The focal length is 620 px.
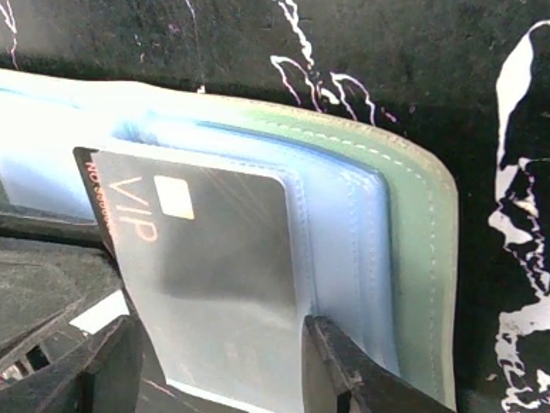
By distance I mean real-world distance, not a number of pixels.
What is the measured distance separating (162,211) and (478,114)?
0.072m

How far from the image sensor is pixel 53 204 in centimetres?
18.6

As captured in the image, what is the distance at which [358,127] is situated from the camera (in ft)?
0.366

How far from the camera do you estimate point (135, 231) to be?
0.489ft

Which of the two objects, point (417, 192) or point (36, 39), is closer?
point (417, 192)

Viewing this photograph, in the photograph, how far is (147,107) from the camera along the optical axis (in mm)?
139

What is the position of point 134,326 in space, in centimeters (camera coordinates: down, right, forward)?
(2.7, -3.2, 13.6)

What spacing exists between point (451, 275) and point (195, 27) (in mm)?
70

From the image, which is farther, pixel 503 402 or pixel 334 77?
pixel 503 402

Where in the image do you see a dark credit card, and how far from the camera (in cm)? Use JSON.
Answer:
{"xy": [215, 251], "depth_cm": 14.4}

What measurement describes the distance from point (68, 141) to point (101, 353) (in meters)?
0.073

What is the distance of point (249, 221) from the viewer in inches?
5.28

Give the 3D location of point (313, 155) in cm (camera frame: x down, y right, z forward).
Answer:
(-0.9, 0.7, 11.7)

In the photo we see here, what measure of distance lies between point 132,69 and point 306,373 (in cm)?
8.1

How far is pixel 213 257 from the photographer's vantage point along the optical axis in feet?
0.475

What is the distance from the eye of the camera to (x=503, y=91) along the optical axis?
0.324ft

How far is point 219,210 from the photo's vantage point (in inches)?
5.34

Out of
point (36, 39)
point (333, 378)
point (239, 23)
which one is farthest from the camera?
point (36, 39)
